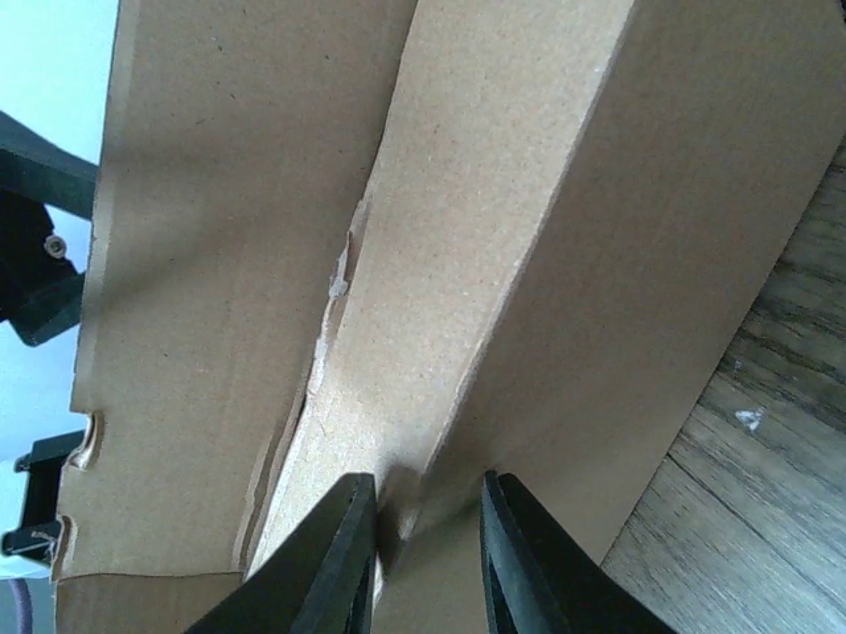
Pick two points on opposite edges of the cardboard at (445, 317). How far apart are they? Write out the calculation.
Real size ≈ 15.8 cm
Edges: (82, 317), (740, 317)
Size in pixels = 740 - 82 = 658 px
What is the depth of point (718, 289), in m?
0.109
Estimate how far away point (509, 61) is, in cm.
7.4
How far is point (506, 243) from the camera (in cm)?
7.3
